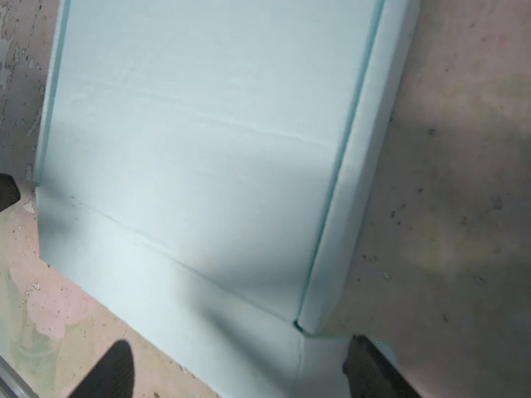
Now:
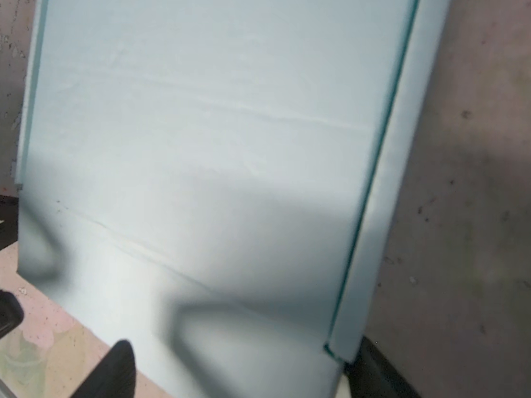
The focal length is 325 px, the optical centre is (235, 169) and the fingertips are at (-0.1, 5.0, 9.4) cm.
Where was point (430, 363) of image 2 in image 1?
[402, 349]
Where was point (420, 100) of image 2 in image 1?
[372, 124]
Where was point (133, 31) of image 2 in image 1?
[145, 56]
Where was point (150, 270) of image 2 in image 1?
[153, 258]
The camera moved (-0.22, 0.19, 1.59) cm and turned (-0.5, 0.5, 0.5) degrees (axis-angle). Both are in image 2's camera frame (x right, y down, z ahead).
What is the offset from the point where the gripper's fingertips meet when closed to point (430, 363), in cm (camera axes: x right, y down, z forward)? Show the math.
Match in image 1: (402, 349)
Lens distortion: small
Corrected for the turn = (402, 349) rotated by (0.5, -0.5, -0.5) degrees = (399, 343)
Shift in x = 399 − 430 = -31 px
Pixels from centre = 399 − 235 = 164 px
Depth = (focal length × move right − pixels from centre × move ahead) ÷ shift = (325 × (-0.22) − 164 × 1.59) ÷ (-31) = (-71.5 − 260.76) ÷ (-31) = -332.26 ÷ (-31) = 10.7 cm
Right of the camera ≈ 6.4 cm
Down from the camera ≈ 6.0 cm
From the fingertips = (right, down, depth) − fingertips = (6.4, 6.0, 10.7) − (-0.1, 5.0, 9.4) = (6.5, 1.0, 1.3) cm
Is that point where the fingertips would close? no
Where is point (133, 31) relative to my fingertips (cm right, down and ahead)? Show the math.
Match in image 1: (145, 56)
Lens distortion: small
Corrected for the turn = (145, 56) rotated by (0.5, -0.5, -0.5) degrees = (141, 53)
Shift in y = 53 − 31 = 22 px
Pixels from centre = 53 − 169 = -116 px
Depth = (focal length × move down − pixels from centre × move ahead) ÷ shift = (325 × 0.19 − (-116) × 1.59) ÷ 22 = (61.75 − (-184.44)) ÷ 22 = 246.19 ÷ 22 = 11.2 cm
Right of the camera ≈ -3.5 cm
Down from the camera ≈ -4.5 cm
From the fingertips = (right, down, depth) − fingertips = (-3.5, -4.5, 11.2) − (-0.1, 5.0, 9.4) = (-3.4, -9.5, 1.8) cm
Is that point where the fingertips would close? no
